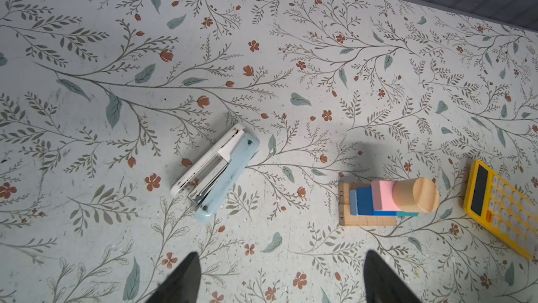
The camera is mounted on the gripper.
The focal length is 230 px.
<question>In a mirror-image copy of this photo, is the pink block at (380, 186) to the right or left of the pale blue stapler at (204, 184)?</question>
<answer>Left</answer>
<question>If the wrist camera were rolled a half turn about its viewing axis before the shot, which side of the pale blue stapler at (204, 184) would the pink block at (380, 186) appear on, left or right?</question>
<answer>Left</answer>
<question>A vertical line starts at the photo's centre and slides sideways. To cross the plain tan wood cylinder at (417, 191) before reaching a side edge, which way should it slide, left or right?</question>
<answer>Right</answer>
